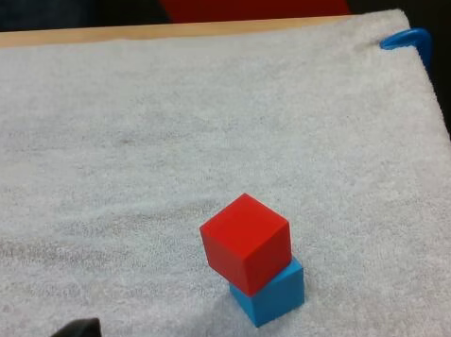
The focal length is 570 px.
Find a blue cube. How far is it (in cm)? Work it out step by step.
Position in the image: (268, 295)
Endpoints: (241, 306), (303, 282)
Size in the image = √((303 − 241)² + (306 − 282)²) = 66 px
True size ≈ 4.4 cm
Distance = focal length × true size / size in the image = 570 × 4.4 / 66 = 38.0 cm
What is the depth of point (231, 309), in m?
0.386
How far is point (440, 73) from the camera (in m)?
1.002
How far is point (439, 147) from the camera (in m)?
0.490
